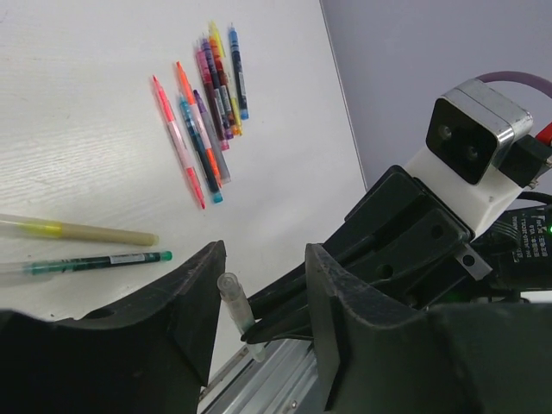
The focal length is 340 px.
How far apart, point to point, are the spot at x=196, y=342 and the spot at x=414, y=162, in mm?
Roughly 164 millimeters in a straight line.

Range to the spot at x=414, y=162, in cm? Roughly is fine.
I'd say 20 centimeters.

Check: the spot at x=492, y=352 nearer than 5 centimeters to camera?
yes

